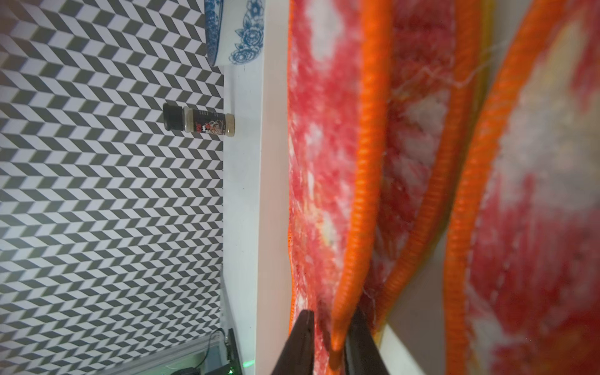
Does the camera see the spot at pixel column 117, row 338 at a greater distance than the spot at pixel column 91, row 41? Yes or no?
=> yes
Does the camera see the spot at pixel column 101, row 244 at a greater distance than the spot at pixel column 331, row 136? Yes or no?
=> yes
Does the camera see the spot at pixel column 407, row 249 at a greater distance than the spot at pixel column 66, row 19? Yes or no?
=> no
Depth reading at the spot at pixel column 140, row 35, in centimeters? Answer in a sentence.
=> The spot at pixel column 140, row 35 lies at roughly 40.5 cm from the camera.
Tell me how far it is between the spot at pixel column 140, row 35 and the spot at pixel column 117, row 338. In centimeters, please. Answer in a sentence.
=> The direct distance between the spot at pixel column 140, row 35 and the spot at pixel column 117, row 338 works out to 72.5 cm.
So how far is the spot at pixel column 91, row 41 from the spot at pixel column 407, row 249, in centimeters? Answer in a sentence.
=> The actual distance between the spot at pixel column 91, row 41 and the spot at pixel column 407, row 249 is close to 59.8 cm.
